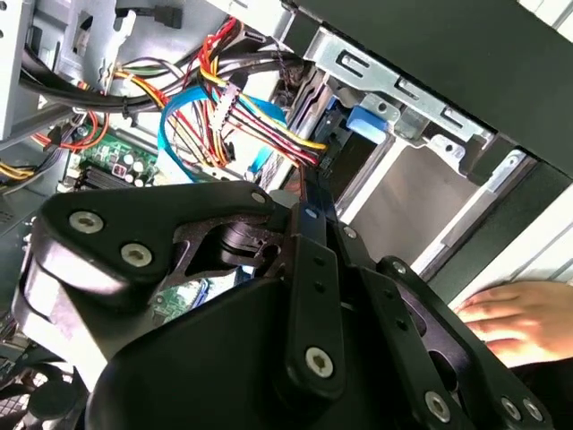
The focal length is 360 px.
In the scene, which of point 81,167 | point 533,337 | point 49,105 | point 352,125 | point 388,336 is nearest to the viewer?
point 388,336

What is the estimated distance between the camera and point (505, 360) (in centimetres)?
36.6

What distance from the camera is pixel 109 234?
0.071 meters

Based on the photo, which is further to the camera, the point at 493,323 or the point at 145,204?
the point at 493,323

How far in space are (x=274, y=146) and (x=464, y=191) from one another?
3.57 inches

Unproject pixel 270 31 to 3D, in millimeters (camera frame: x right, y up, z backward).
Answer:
(-5, 65, -125)

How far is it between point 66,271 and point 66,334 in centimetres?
1.4

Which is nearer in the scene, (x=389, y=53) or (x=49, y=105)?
(x=389, y=53)

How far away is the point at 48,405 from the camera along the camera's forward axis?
12.30 inches

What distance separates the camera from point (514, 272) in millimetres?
389

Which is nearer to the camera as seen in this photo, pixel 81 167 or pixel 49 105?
pixel 49 105

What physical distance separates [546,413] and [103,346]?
3.90 inches

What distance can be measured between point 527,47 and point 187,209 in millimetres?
128

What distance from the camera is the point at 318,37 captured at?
125 mm

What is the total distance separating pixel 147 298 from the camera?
0.233 ft

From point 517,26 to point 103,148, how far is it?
30.0 centimetres

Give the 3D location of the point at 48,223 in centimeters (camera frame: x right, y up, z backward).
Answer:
(-4.5, -0.2, -6.6)

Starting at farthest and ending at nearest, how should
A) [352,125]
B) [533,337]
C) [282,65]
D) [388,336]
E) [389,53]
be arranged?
[533,337] > [282,65] > [352,125] > [389,53] > [388,336]

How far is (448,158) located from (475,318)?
30.1 cm

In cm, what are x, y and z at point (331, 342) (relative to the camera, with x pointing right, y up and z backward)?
(0.9, -2.6, -7.0)

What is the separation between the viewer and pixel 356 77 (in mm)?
132

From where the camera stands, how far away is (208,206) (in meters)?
0.096

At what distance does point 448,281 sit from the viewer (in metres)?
0.171
